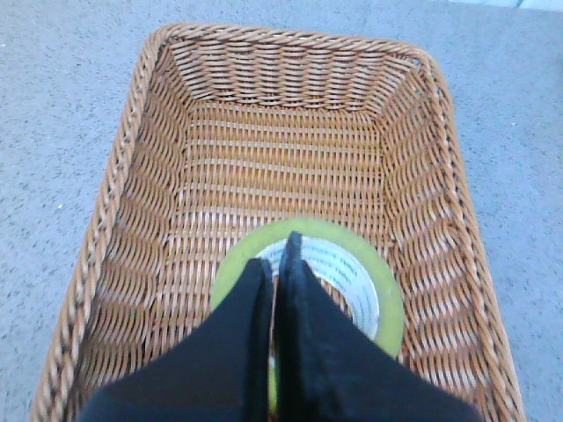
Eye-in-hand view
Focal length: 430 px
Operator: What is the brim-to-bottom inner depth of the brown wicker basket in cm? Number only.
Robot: 5.8
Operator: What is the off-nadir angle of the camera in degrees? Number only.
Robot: 30
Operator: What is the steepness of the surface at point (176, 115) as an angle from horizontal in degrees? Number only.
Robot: 64
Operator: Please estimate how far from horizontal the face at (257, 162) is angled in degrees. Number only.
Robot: 3
